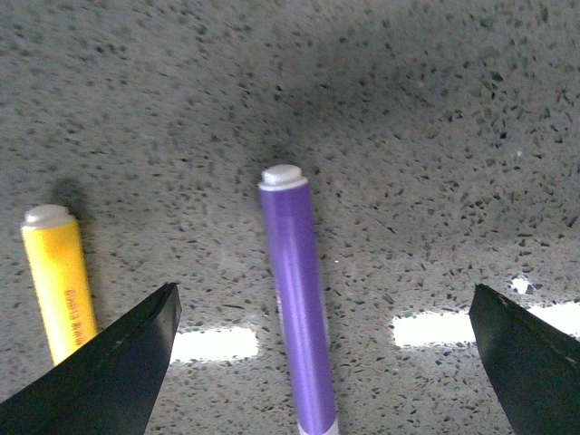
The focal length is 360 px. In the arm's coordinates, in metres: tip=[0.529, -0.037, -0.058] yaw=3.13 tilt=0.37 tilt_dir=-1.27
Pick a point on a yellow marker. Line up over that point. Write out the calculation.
Yellow marker: at (51, 235)
Spot straight below the gripper: (322, 271)
Gap right in the picture ≈ -0.094 m
Gap up in the picture ≈ 0.010 m
Picture right, in the arm's axes = (cos(yaw), sin(yaw)) = (cos(3.13), sin(3.13)) = (-1.000, 0.012)
Picture up, in the arm's axes = (-sin(yaw), cos(yaw)) = (-0.012, -1.000)
Move = gap right × picture right + gap up × picture up = -0.094 × (-1.000, 0.012) + 0.010 × (-0.012, -1.000) = (0.094, -0.011) m
New position = tip + move = (0.529, -0.037) + (0.094, -0.011) = (0.623, -0.048) m
Length of the move = √(0.094² + (-0.011)²) = 0.095 m
Lined up before the move (within 0.02 m)? 0.095 ≥ 0.02, so no
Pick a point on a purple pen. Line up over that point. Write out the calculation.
Purple pen: at (285, 190)
Spot straight below the gripper: (322, 271)
Gap right in the picture ≈ -0.013 m
Gap up in the picture ≈ 0.028 m
Picture right, in the arm's axes = (cos(yaw), sin(yaw)) = (cos(3.13), sin(3.13)) = (-1.000, 0.012)
Picture up, in the arm's axes = (-sin(yaw), cos(yaw)) = (-0.012, -1.000)
Move = gap right × picture right + gap up × picture up = -0.013 × (-1.000, 0.012) + 0.028 × (-0.012, -1.000) = (0.013, -0.028) m
New position = tip + move = (0.529, -0.037) + (0.013, -0.028) = (0.542, -0.065) m
Length of the move = √(0.013² + (-0.028)²) = 0.031 m
Lined up before the move (within 0.02 m)? 0.031 ≥ 0.02, so no
